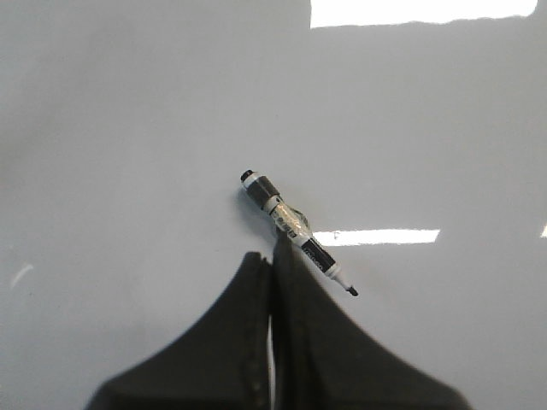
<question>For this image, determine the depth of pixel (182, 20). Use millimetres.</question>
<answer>The estimated depth of pixel (182, 20) from the camera is 413 mm.</answer>
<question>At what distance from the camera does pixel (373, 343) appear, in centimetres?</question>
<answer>From the viewpoint of this photo, pixel (373, 343) is 7.5 cm away.</answer>
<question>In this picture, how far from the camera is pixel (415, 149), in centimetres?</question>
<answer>Measured from the camera, pixel (415, 149) is 38.8 cm away.</answer>
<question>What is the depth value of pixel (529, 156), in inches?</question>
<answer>Looking through the camera, pixel (529, 156) is about 15.2 in away.</answer>
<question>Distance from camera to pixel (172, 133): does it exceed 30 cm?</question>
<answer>yes</answer>
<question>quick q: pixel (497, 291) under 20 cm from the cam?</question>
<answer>no</answer>
